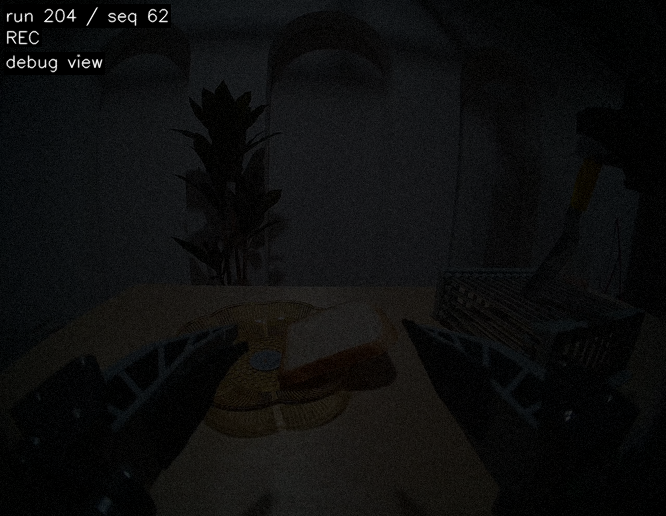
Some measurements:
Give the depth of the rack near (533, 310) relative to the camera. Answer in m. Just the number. 0.26
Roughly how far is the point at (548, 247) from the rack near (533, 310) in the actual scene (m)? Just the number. 2.24
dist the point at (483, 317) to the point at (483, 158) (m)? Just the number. 2.01
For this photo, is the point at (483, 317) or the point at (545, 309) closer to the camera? point at (545, 309)
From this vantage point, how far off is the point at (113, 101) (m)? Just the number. 1.46
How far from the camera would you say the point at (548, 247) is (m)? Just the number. 1.84
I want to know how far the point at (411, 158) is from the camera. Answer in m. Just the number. 1.60
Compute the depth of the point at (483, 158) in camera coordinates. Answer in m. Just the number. 1.85
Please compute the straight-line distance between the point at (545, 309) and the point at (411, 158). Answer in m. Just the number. 1.54
